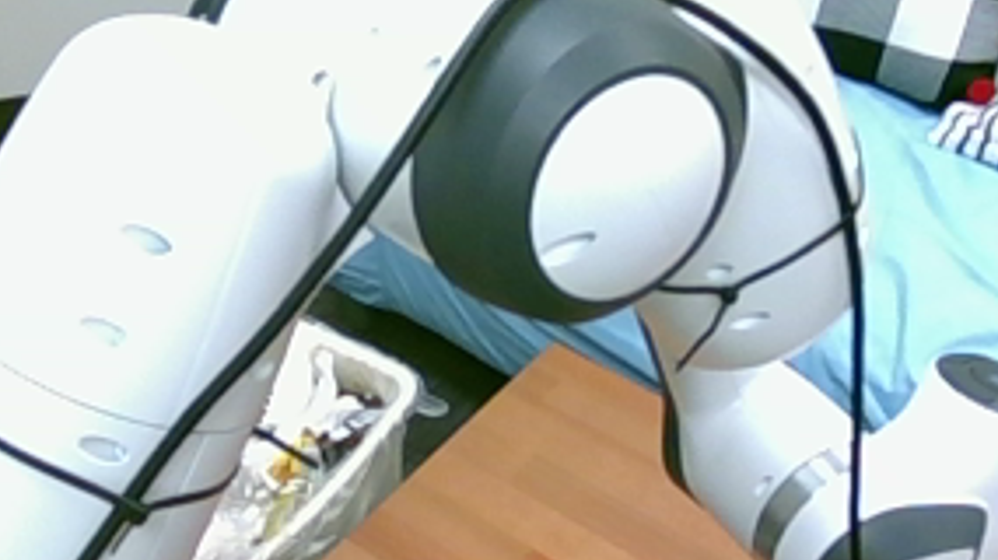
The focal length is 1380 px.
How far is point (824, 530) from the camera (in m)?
0.706
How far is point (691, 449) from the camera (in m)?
0.774
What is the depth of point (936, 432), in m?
0.717
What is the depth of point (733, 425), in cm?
76.1
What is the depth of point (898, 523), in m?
0.694
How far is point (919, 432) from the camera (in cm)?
72.0
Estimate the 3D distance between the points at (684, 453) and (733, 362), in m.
0.212
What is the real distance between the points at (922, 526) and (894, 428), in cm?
5.9
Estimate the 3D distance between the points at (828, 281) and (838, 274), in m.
0.005
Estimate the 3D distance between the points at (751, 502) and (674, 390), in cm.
7.4
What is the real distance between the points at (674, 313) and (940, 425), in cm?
23.3
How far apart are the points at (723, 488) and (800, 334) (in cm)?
22.4
